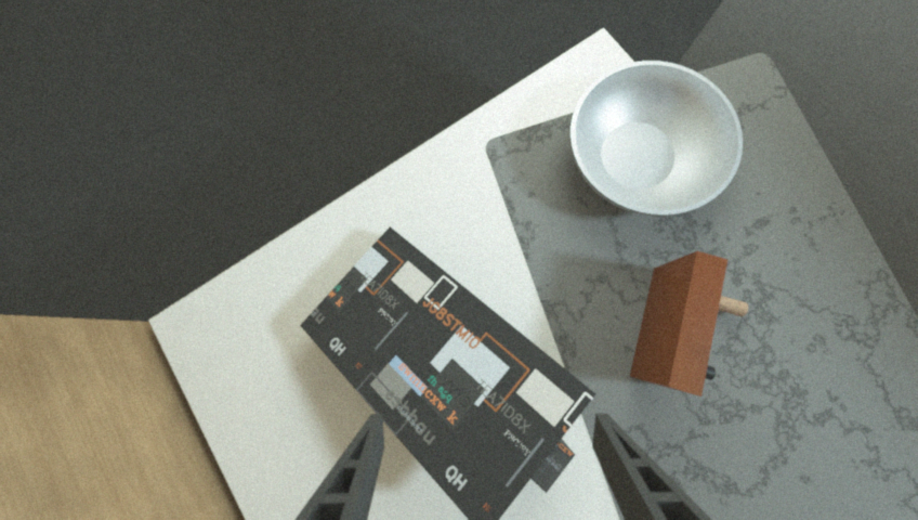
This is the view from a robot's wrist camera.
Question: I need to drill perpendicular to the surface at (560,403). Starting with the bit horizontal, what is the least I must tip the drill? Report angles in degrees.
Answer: About 75°.

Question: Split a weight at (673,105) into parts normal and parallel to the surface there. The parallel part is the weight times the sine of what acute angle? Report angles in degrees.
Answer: About 40°.

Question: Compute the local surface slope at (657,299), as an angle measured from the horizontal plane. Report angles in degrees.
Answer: About 90°.

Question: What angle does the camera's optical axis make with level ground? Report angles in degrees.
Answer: About 78°.

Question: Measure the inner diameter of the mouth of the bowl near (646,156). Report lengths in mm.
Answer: About 168 mm.

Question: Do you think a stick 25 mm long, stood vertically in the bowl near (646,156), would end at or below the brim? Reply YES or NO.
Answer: YES.

